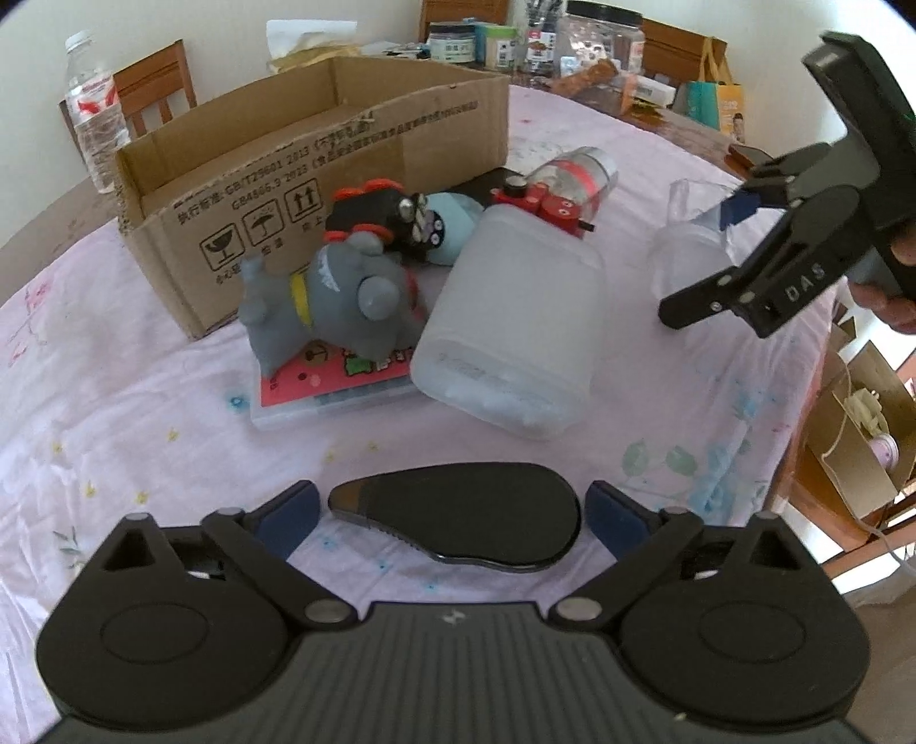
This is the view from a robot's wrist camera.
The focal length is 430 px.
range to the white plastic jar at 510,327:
140mm.
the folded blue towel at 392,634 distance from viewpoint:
Folded blue towel not found.
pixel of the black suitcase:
No black suitcase in this image.
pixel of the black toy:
384,221
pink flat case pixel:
338,378
